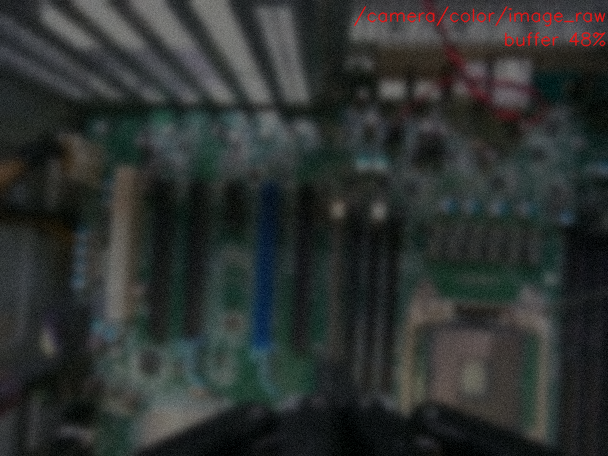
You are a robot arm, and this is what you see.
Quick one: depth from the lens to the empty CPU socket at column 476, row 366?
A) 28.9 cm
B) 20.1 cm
B) 20.1 cm
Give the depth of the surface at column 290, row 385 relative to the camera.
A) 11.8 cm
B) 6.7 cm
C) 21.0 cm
C) 21.0 cm
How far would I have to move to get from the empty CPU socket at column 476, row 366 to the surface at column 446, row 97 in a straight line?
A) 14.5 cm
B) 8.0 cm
A) 14.5 cm
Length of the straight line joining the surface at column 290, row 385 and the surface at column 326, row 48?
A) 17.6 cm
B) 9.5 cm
A) 17.6 cm
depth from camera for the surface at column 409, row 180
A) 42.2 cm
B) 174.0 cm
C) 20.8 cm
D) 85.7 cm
C) 20.8 cm
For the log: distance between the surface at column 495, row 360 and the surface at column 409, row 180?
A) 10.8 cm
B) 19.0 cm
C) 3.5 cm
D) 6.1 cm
A) 10.8 cm
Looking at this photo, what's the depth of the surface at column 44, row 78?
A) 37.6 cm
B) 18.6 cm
B) 18.6 cm
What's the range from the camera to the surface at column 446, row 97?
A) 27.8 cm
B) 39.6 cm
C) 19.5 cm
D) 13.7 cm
C) 19.5 cm
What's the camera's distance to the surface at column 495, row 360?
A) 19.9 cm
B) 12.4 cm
A) 19.9 cm
